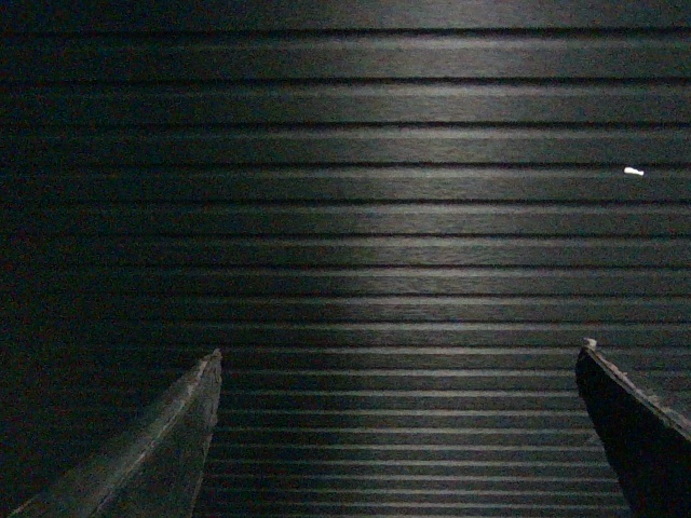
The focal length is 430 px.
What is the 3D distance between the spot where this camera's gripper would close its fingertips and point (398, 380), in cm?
25.0

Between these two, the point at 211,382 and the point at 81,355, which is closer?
the point at 211,382

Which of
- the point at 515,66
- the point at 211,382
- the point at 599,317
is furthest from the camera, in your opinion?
the point at 599,317

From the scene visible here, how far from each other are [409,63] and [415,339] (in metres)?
0.186

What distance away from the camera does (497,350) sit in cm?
32.2

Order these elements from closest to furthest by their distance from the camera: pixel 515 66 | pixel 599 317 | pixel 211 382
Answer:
pixel 211 382, pixel 515 66, pixel 599 317

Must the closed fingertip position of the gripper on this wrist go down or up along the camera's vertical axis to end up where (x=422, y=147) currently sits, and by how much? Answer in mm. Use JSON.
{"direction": "up", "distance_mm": 93}

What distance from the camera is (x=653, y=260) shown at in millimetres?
287

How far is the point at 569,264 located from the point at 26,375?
411 millimetres

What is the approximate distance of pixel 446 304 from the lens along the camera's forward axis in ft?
0.997

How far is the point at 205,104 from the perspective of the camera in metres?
0.241

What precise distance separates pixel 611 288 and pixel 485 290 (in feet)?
0.279

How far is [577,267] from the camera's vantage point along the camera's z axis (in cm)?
29.1

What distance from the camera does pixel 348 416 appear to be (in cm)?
36.6

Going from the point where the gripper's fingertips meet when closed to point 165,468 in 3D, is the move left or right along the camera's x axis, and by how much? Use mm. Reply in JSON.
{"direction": "left", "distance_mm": 43}

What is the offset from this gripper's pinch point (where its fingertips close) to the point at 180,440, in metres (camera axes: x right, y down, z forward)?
(-0.042, 0.010, -0.021)

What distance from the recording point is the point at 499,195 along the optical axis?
0.264 m

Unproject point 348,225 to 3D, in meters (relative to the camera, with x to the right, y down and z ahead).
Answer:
(-0.005, -0.027, 0.276)

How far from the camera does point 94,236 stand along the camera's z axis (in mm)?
280

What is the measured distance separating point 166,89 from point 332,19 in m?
0.098

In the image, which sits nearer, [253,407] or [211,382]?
[211,382]

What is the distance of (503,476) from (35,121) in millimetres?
451

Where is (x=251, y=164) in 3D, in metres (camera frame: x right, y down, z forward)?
(-0.063, -0.062, 0.259)

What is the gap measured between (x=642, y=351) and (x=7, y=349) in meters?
0.470

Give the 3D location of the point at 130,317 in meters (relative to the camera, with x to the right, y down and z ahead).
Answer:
(-0.162, 0.036, 0.310)

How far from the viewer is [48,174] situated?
261 millimetres
